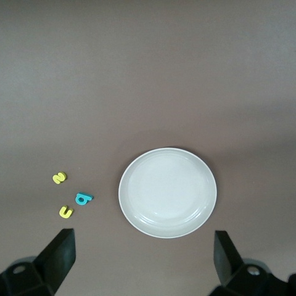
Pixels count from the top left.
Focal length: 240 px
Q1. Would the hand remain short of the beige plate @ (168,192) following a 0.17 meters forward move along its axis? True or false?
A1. true

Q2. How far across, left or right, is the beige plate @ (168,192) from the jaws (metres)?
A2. About 0.026 meters to the right.

